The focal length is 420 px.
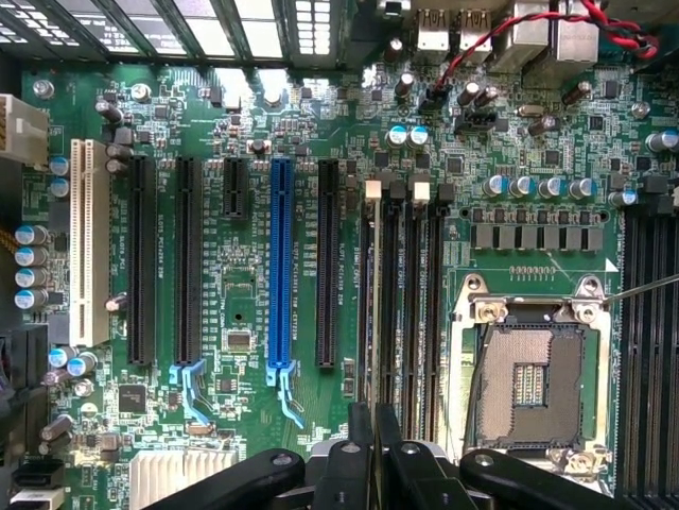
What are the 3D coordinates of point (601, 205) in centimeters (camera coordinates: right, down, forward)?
(12.3, -2.6, 19.4)

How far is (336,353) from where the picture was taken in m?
0.191

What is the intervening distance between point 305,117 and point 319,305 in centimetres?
8.5

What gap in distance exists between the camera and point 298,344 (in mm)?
190

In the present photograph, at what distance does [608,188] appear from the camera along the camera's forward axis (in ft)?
0.637

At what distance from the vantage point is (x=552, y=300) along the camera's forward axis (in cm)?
19.1

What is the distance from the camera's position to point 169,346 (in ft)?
0.617

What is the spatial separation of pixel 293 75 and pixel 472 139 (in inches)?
3.42

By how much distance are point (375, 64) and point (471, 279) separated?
4.25 inches

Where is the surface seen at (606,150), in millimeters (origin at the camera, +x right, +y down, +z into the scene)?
(126, -51, 194)

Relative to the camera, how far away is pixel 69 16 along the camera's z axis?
150 millimetres

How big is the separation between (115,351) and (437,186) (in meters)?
0.160

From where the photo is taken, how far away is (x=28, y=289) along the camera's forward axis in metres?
0.178

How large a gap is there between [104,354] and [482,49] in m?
0.213

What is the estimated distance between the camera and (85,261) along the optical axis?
0.171 m

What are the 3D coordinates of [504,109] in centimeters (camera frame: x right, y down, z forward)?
(7.7, -6.9, 19.2)

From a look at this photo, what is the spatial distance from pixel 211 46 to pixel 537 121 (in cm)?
14.4

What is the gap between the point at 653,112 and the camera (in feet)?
0.639
